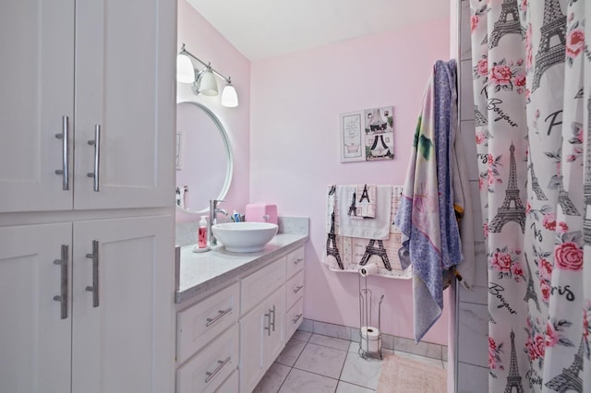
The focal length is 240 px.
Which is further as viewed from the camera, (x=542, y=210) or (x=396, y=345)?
(x=396, y=345)

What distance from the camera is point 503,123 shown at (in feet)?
2.22

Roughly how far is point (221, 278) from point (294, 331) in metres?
1.11

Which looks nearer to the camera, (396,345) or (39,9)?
(39,9)

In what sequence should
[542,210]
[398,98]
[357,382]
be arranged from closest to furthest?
[542,210] < [357,382] < [398,98]

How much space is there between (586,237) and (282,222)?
6.09 feet

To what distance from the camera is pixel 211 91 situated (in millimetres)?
1701

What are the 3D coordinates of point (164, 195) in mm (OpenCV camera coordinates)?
(-425, -5, 787)

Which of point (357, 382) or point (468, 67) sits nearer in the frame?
point (468, 67)

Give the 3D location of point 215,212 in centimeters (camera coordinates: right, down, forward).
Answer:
(-53, 11, 161)

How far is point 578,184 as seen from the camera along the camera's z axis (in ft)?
1.29

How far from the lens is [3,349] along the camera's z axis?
0.46m

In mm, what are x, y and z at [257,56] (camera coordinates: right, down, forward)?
(-342, -1250, 2164)

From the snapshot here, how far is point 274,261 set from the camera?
4.95 feet

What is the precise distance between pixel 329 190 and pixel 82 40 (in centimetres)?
161

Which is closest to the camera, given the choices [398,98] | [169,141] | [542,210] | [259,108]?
[542,210]

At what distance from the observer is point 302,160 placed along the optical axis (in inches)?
81.6

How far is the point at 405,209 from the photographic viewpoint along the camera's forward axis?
0.93 metres

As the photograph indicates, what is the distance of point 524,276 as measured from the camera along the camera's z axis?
0.66 metres

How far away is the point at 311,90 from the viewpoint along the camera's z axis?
2049mm

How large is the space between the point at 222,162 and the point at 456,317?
5.77ft

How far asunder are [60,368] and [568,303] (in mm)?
1004

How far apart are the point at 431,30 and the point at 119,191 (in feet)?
7.00
